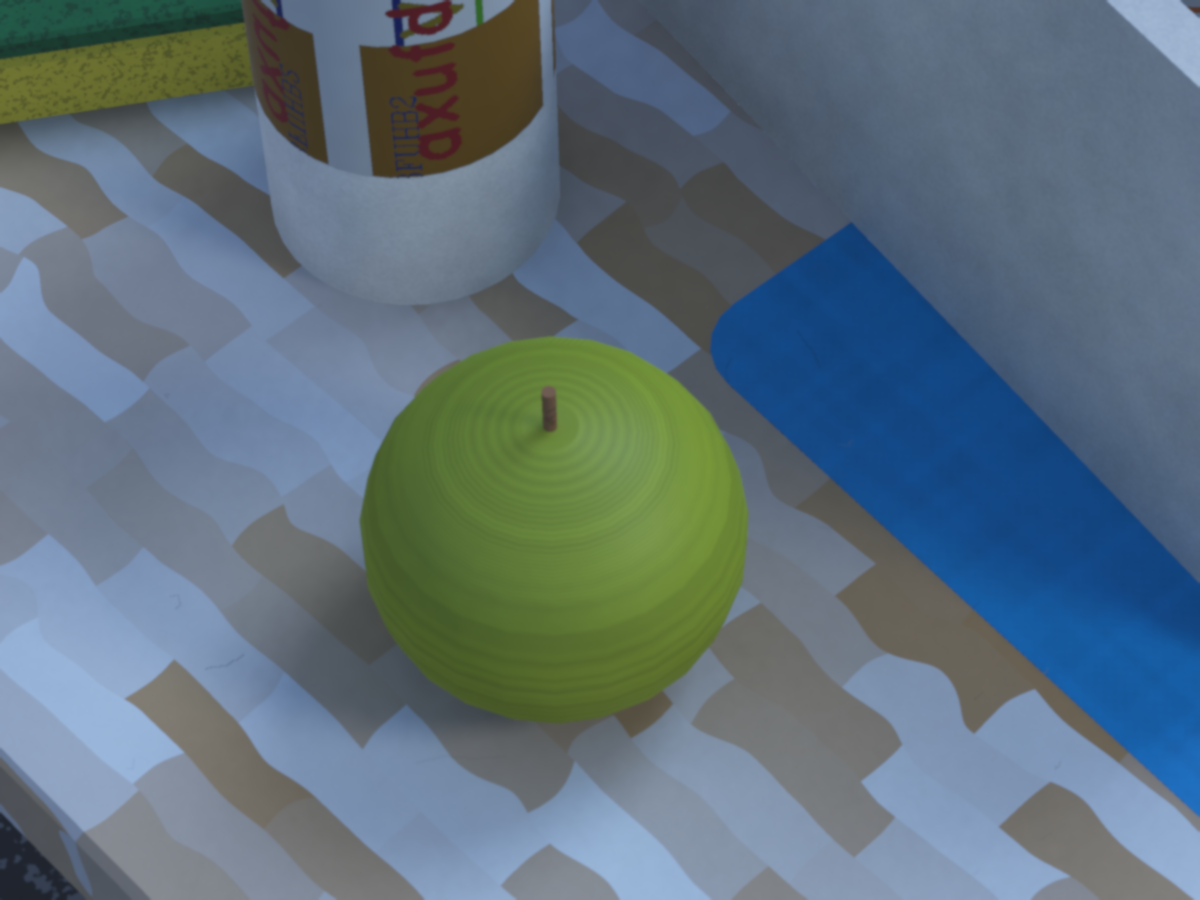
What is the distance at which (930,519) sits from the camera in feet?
2.144

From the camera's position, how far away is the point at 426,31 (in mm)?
620

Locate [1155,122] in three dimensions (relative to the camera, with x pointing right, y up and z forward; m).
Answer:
(0.094, 0.056, 0.575)

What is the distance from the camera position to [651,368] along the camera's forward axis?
60.8 centimetres

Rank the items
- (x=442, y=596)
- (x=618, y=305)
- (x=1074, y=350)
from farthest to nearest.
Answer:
(x=618, y=305) → (x=1074, y=350) → (x=442, y=596)

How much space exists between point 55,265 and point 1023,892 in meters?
0.237

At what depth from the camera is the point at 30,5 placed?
698 millimetres

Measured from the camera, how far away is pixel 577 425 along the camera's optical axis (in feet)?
1.929

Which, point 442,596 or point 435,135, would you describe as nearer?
point 442,596

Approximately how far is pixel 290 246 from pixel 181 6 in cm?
5.5

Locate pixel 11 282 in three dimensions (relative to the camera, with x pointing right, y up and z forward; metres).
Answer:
(-0.120, 0.034, 0.690)

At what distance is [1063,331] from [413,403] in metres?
0.127

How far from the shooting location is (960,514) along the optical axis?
2.146ft

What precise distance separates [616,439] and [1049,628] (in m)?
0.103

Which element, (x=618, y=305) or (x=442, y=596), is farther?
(x=618, y=305)

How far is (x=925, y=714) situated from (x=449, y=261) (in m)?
0.134

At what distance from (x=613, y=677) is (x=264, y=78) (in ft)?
0.466

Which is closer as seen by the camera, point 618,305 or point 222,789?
point 222,789

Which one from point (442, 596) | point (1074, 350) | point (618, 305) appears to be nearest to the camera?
point (442, 596)

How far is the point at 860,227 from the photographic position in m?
0.694

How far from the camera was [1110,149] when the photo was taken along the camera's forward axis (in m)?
0.592

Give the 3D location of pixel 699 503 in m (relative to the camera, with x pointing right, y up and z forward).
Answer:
(0.017, -0.009, 0.591)

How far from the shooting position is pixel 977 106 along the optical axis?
2.053ft
